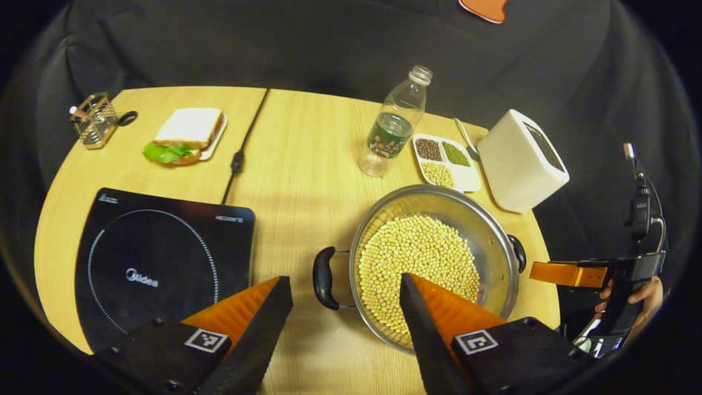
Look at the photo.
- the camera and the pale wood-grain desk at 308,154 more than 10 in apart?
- Yes.
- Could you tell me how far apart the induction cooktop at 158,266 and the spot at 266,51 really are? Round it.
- Approximately 21 in.
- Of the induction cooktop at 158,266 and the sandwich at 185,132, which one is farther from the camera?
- The sandwich.
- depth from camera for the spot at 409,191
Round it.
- Approximately 13 in.
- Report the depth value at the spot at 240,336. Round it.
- Approximately 3 in.
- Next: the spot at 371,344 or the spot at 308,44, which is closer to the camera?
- The spot at 371,344.
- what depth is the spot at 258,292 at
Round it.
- Approximately 5 in.
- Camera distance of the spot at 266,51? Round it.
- Approximately 17 in.
